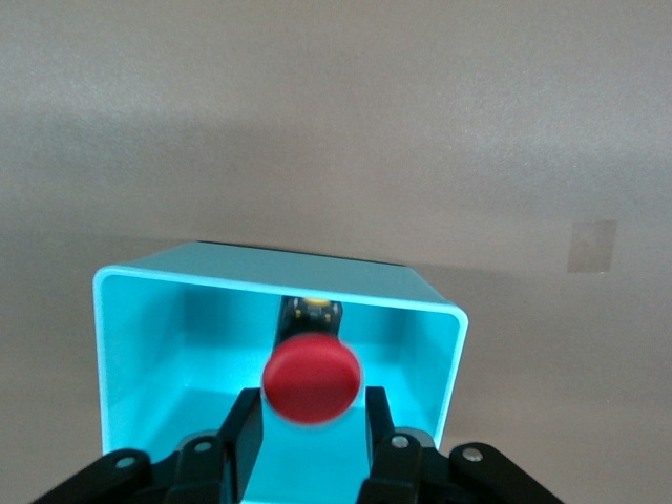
Q1. So how far away from us is the surface at (637, 217) in this picture? No need to be exact.
A1. 22cm.

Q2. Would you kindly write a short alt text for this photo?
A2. A black gripper reaches toward a red-topped object in a light blue bin.

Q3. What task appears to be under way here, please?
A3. Possibly picking or placing an object

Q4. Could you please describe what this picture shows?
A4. A black two-fingered gripper is positioned at a light blue open container, with a round red-topped object with a dark body between its fingers, against a plain greyish-brown surface.

Q5. Estimate the distance between the camera and the point at (312, 379). No need to be exact.
A5. 15cm.

Q6. Tell me the distance between the camera and the surface at (572, 339). No need to be exact.
A6. 24cm.

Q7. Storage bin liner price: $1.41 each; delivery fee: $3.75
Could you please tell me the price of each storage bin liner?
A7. $1.41 each

